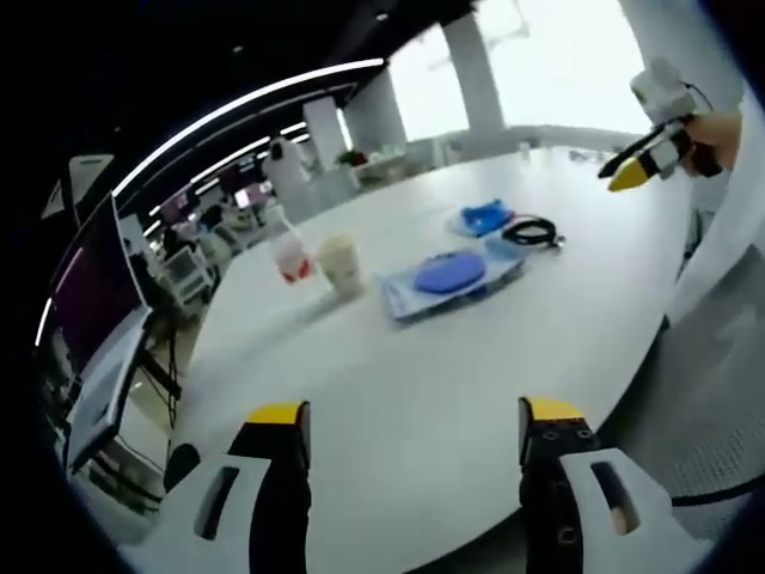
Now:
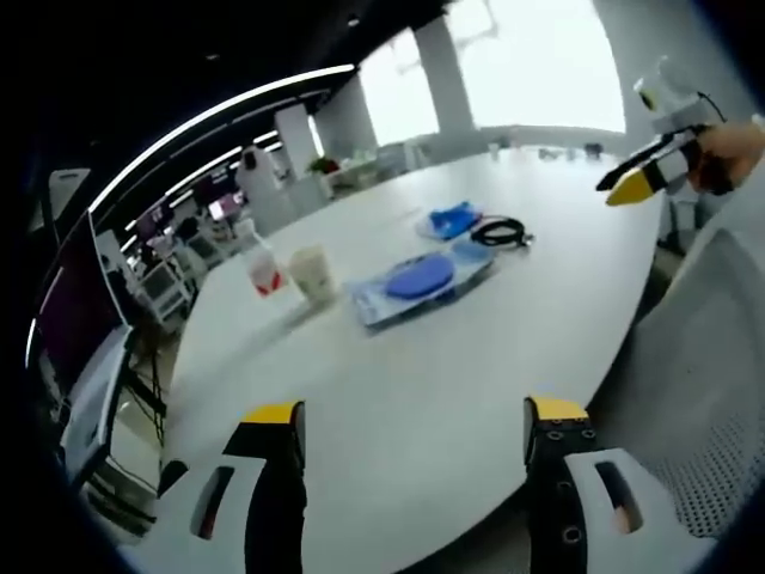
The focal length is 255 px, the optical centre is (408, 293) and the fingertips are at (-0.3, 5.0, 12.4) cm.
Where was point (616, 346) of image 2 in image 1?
[641, 354]
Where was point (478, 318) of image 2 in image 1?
[507, 318]
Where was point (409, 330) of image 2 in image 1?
[437, 326]
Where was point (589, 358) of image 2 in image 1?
[616, 364]
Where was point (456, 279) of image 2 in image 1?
[487, 276]
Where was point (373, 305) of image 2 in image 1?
[402, 298]
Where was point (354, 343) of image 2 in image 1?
[380, 336]
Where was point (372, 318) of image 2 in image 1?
[401, 311]
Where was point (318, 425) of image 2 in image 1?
[336, 417]
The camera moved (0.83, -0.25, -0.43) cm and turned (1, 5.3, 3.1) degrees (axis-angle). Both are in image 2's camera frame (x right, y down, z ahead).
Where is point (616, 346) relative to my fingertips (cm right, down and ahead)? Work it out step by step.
In image 1: (641, 354)
Lens distortion: too large to triangulate
Estimated depth ~ 19.8 cm
Right of the camera ~ 22.0 cm
Down from the camera ~ 5.5 cm
From the fingertips = (right, down, depth) - fingertips = (22.0, 5.5, 19.8) - (-0.3, 5.0, 12.4) = (22.3, 0.5, 7.4) cm
Would closing now pinch that exact spot? no
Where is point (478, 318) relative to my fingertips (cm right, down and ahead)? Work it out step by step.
In image 1: (507, 318)
Lens distortion: small
Corrected for the turn = (507, 318) rotated by (-1, -5.3, -3.1) degrees = (482, 317)
Disparity in x = 482 - 478 = 4 px, too small to triangulate
Estimated depth ~ 29.2 cm
Right of the camera ~ 8.4 cm
Down from the camera ~ 2.9 cm
From the fingertips = (right, down, depth) - fingertips = (8.4, 2.9, 29.2) - (-0.3, 5.0, 12.4) = (8.7, -2.1, 16.8) cm
Would closing now pinch that exact spot? no
